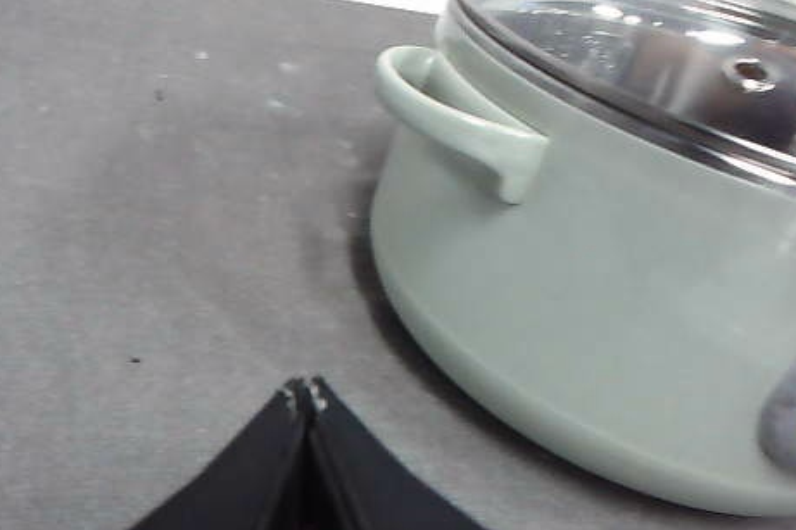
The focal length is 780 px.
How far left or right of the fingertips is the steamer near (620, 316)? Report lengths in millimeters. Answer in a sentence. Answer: Lining my fingers up with the steamer near (620, 316) takes a sideways move of 97mm to the right.
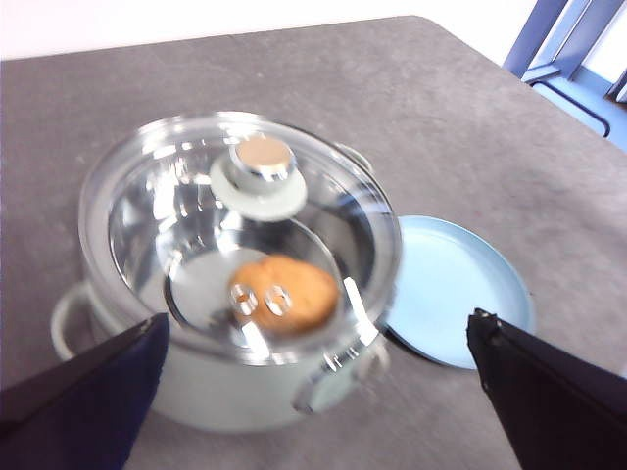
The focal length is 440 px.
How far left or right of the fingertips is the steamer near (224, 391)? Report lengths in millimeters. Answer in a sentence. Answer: Lining my fingers up with the steamer near (224, 391) takes a sideways move of 62mm to the left.
